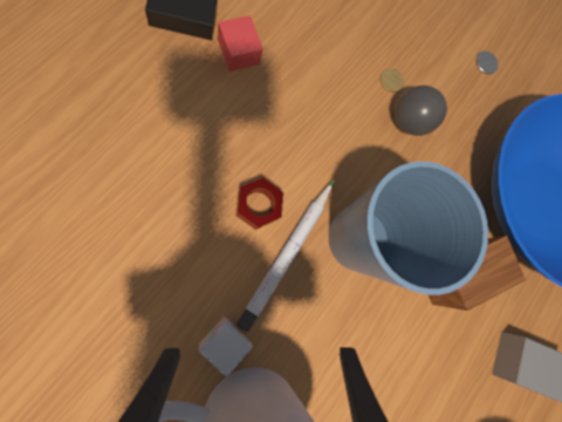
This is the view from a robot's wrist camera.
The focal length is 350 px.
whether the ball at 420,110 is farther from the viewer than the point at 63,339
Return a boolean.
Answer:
true
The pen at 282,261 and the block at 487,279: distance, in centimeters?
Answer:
around 15 cm
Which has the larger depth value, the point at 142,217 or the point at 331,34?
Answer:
the point at 331,34
